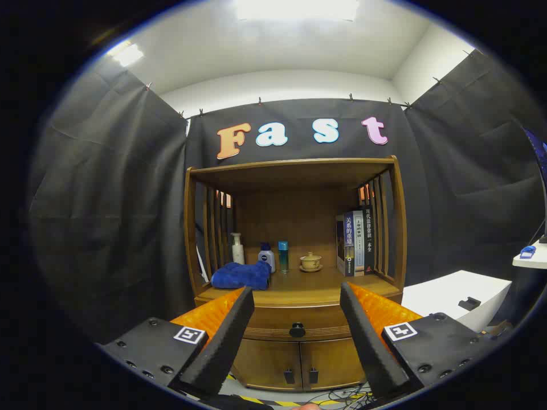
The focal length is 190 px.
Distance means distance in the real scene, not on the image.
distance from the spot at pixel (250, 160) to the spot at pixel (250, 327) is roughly one hundred forty centimetres
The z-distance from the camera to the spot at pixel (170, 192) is one hundred thirty-six centimetres.
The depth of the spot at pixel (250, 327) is forty-two centimetres.
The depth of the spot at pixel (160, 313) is eighty-five centimetres.
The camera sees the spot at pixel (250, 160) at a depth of one hundred fifty-five centimetres.
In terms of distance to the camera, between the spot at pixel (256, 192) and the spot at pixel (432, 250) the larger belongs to the spot at pixel (432, 250).
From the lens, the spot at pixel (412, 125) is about one hundred thirty-seven centimetres away.
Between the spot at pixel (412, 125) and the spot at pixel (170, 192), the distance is two hundred forty-one centimetres.
